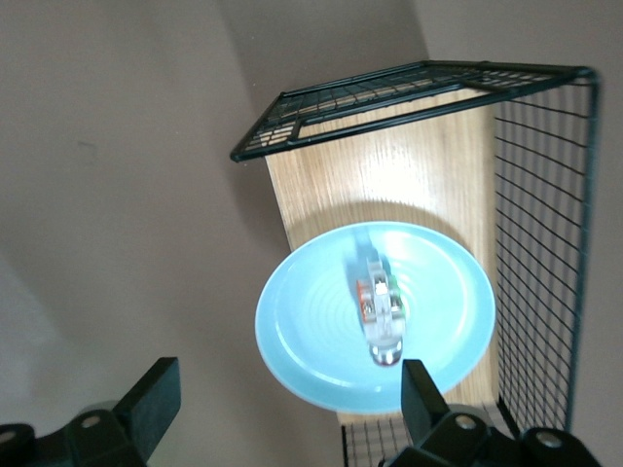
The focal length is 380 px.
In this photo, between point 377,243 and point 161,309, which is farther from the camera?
point 161,309

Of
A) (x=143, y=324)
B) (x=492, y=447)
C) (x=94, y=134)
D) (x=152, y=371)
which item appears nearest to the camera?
(x=492, y=447)

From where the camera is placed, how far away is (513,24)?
1.175ft

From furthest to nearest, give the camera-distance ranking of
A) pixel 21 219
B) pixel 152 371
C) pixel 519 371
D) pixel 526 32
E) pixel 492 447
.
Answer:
pixel 21 219
pixel 526 32
pixel 519 371
pixel 152 371
pixel 492 447

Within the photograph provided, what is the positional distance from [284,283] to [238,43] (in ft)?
0.805

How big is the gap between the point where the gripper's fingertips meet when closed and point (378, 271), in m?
0.125

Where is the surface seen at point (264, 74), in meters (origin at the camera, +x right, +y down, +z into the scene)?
(-0.051, -0.165, 0.380)

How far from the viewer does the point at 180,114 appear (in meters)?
0.397

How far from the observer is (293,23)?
1.184 feet

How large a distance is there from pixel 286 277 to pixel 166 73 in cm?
25.4

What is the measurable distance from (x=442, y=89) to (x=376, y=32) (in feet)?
0.543

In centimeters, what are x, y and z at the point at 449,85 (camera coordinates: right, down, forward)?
(8.5, -9.6, 23.7)

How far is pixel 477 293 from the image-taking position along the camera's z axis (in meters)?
0.289

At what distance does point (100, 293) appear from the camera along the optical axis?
495mm

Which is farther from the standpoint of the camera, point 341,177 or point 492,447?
point 341,177

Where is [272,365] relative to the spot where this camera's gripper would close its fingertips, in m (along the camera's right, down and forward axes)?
(-0.025, 0.043, 0.146)

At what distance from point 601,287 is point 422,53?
380mm

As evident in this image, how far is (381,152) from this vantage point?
258mm

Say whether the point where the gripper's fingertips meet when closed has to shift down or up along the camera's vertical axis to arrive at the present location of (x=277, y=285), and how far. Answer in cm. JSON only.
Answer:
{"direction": "up", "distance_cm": 2.6}

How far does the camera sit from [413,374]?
135mm

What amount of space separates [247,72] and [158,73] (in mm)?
91

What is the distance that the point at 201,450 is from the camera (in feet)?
2.058

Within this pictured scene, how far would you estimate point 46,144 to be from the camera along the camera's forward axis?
0.413 meters

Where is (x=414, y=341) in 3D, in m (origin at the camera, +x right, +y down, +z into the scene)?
(0.085, 0.090, 0.323)

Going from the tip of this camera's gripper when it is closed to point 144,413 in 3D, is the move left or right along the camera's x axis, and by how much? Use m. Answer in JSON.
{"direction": "left", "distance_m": 0.044}

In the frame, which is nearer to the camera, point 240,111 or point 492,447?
point 492,447

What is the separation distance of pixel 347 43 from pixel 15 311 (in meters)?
0.548
